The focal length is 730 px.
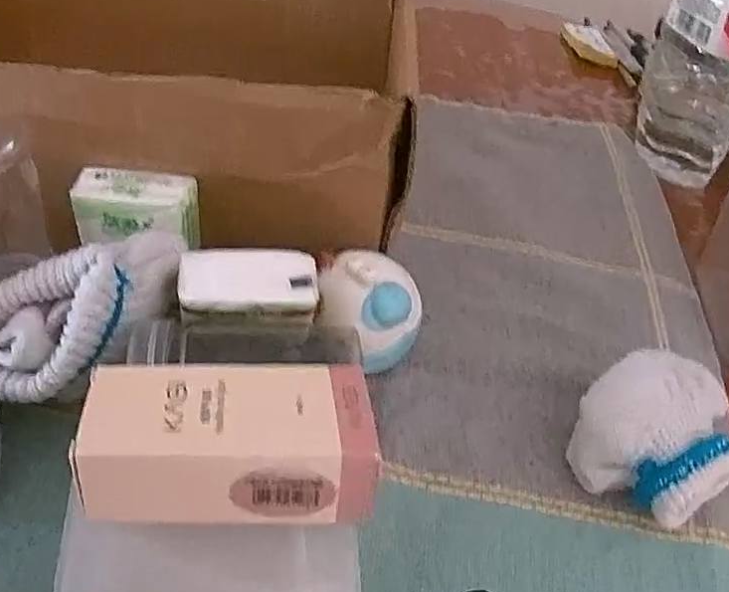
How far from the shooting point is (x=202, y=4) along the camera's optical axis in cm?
44.7

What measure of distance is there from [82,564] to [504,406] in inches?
7.12

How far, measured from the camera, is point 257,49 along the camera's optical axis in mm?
466

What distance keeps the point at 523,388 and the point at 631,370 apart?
0.050m

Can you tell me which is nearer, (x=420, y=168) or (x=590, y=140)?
(x=420, y=168)

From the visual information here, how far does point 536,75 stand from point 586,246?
24.2cm

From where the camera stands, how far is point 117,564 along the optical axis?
0.179m

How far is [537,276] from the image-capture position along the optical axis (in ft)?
1.201

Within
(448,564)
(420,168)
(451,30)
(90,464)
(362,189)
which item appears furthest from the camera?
(451,30)

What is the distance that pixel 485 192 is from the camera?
0.416 meters

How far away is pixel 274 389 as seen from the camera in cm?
20.1

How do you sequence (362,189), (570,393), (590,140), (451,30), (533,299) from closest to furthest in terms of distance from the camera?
(362,189) → (570,393) → (533,299) → (590,140) → (451,30)

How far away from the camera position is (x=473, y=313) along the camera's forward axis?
0.338 m

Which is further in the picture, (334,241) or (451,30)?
(451,30)

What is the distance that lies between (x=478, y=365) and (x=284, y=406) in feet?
0.446

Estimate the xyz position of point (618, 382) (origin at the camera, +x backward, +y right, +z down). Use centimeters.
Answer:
(-27.2, 9.8, 3.0)

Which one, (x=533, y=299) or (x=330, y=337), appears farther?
(x=533, y=299)

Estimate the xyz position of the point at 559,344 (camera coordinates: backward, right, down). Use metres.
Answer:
(-0.330, 0.089, 0.020)

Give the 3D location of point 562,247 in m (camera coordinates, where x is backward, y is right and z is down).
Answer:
(-0.388, 0.106, -0.028)

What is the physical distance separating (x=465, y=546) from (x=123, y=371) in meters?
0.131

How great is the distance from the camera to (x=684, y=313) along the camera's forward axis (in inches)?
14.33

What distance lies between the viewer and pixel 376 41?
0.456m

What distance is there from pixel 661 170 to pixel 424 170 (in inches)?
7.04
